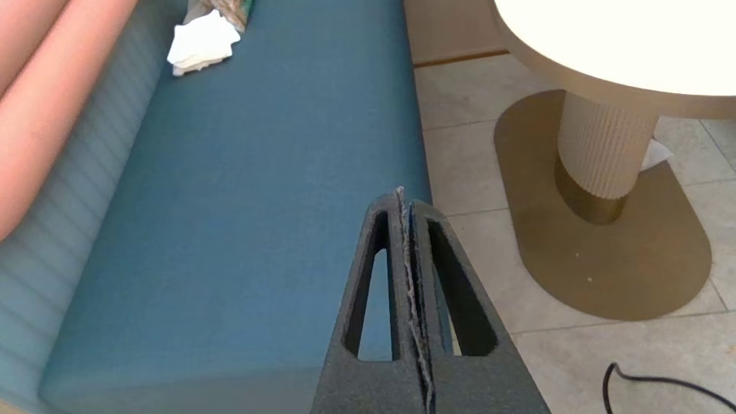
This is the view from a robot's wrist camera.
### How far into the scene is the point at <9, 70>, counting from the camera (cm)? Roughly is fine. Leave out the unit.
63

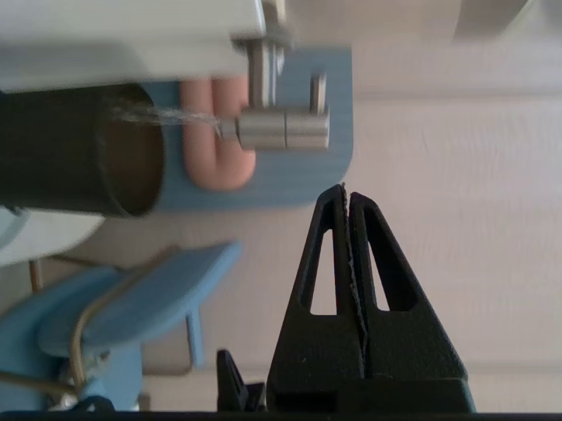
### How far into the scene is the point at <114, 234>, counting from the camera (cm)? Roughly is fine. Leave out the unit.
144

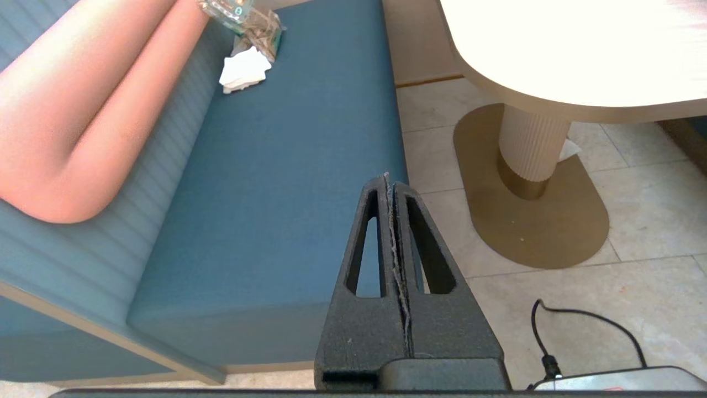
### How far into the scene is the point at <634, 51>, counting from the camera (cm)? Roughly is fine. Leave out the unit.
36

